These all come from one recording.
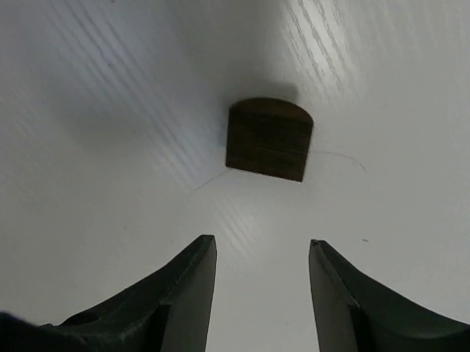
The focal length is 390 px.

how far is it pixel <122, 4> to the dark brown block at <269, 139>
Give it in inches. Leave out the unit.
3.0

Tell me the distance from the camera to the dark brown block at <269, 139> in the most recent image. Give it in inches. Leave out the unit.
6.6

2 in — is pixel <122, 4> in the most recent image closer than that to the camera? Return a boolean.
False

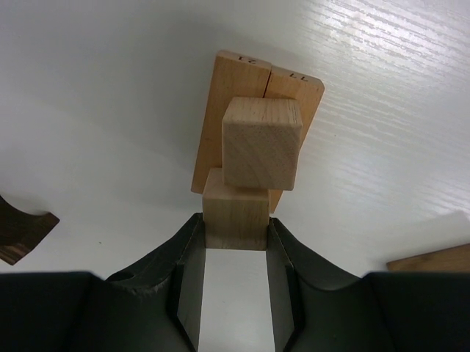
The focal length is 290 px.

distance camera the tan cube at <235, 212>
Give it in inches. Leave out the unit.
4.9

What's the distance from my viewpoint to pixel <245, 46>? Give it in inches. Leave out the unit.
5.1

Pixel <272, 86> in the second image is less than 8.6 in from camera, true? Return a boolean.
True

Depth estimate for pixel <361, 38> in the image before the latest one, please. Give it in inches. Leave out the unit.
6.1

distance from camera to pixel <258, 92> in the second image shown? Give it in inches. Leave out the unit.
5.0

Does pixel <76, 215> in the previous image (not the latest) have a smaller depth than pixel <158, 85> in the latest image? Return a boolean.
False

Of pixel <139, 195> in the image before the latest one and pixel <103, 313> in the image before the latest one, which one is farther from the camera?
pixel <139, 195> in the image before the latest one

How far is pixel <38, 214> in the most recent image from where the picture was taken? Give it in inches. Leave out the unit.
8.1

